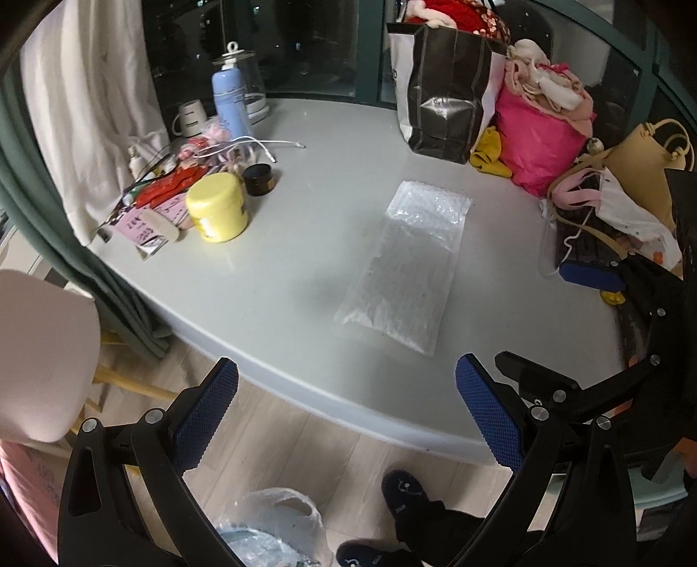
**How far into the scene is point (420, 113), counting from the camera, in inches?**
18.4

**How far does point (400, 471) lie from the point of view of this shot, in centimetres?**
64.4

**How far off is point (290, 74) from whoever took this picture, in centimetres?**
73.0

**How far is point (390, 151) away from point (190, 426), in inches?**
23.2

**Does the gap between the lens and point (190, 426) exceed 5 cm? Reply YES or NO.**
YES.

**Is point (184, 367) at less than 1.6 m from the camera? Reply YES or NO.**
YES.

